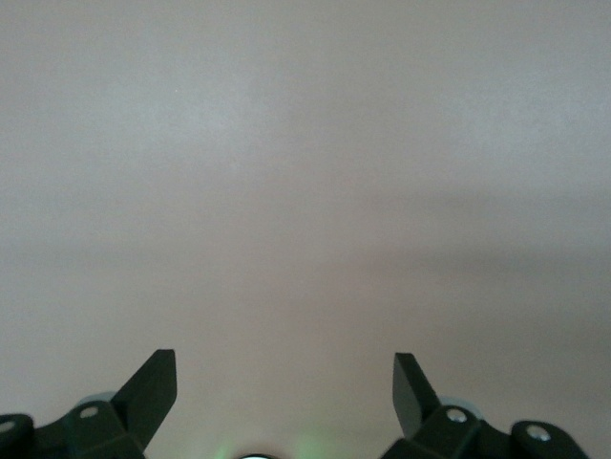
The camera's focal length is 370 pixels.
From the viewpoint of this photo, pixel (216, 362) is 630 mm away.
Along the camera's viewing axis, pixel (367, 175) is 557 mm out.
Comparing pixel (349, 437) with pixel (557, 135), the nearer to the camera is pixel (557, 135).
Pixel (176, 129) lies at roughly 555 mm from the camera.
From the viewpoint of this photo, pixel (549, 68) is 515 mm away.
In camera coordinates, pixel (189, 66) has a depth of 537 mm.
